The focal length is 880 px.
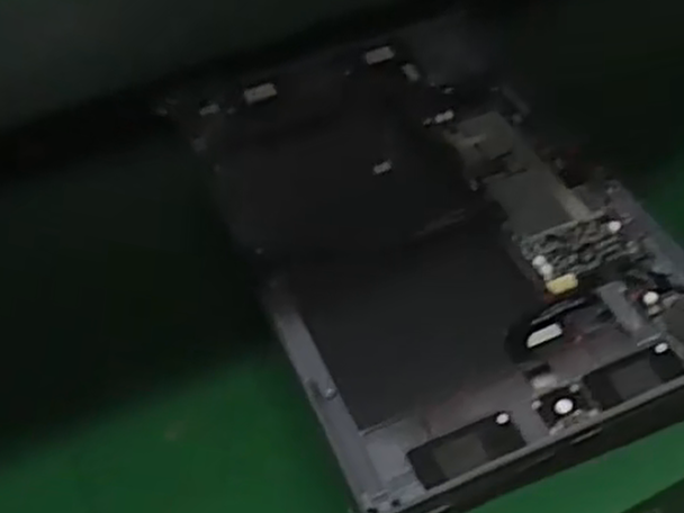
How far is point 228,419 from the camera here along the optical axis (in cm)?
35.2

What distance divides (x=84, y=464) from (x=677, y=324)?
241 mm

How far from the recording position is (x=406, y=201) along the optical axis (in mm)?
400

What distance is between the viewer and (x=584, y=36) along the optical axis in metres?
0.474

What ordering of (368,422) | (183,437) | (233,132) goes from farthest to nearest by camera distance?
(233,132) > (183,437) > (368,422)

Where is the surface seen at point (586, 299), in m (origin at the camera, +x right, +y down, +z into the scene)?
(0.098, 0.017, 0.350)

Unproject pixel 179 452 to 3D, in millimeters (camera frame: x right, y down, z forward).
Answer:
(-64, 77, 350)

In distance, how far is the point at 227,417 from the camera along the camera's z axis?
1.158 ft

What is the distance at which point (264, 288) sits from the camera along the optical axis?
0.372 meters

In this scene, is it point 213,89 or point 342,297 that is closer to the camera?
point 342,297

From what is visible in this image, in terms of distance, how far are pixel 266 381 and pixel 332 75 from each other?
0.185 metres

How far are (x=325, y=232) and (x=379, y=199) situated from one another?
31 millimetres

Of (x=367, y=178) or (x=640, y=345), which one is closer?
(x=640, y=345)

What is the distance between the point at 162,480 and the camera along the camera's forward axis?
342mm

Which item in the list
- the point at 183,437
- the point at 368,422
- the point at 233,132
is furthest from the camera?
the point at 233,132

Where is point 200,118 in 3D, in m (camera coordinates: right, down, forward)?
(-0.071, -0.069, 0.447)

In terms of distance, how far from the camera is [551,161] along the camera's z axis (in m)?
0.403

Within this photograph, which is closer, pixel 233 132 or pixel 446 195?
pixel 446 195

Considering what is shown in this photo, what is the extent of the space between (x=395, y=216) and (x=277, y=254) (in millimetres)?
56

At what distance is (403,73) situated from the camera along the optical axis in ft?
1.506

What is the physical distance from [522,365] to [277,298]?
10.3cm

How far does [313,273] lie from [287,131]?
96 mm

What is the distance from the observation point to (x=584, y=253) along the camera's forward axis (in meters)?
0.366
